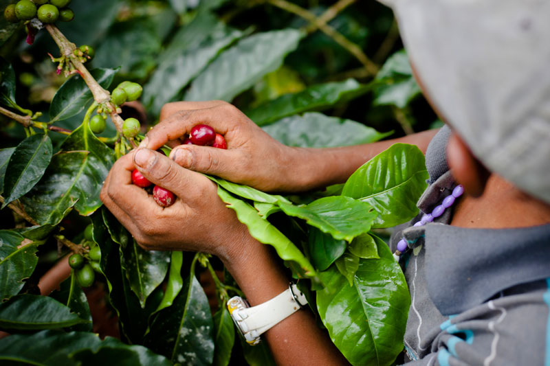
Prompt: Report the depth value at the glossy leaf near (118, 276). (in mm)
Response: 434 mm

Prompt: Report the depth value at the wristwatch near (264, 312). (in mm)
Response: 400 mm

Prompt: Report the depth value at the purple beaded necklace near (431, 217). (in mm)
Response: 410 mm

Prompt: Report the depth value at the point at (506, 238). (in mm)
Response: 318 mm

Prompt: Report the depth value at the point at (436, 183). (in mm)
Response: 400 mm

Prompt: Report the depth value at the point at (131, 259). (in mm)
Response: 434 mm

